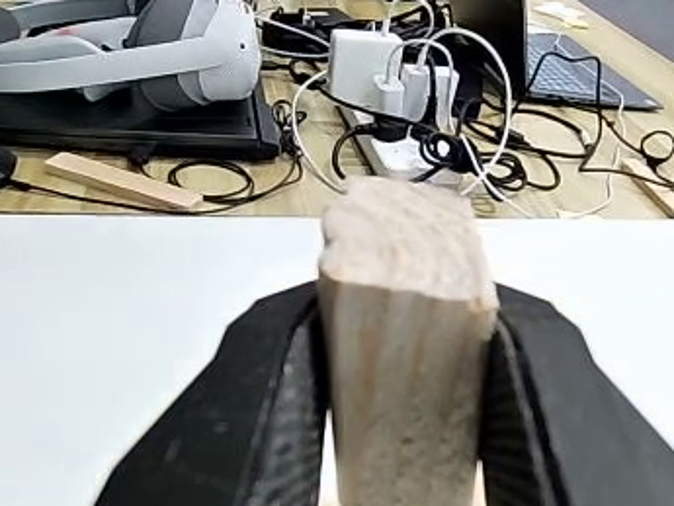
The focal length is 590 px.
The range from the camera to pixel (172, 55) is 21.3in.
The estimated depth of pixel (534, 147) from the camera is 28.6in.
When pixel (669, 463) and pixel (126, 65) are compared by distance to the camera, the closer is pixel (669, 463).
